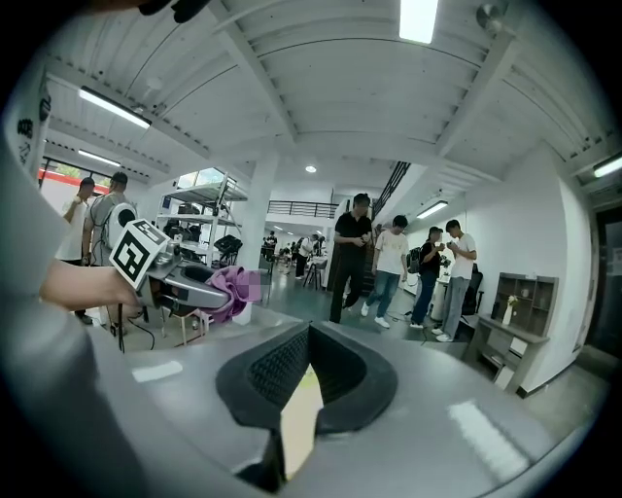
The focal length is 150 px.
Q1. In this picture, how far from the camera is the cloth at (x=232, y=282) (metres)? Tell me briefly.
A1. The z-distance from the camera to the cloth at (x=232, y=282) is 0.20 m.

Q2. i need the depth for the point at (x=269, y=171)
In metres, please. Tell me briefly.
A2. The range from the camera to the point at (x=269, y=171) is 2.00 m.

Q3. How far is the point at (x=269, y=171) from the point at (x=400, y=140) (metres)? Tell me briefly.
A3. The point at (x=400, y=140) lies at a distance from the point at (x=269, y=171) of about 1.89 m.

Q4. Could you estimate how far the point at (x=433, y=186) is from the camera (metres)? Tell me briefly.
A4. The z-distance from the camera to the point at (x=433, y=186) is 2.28 m.

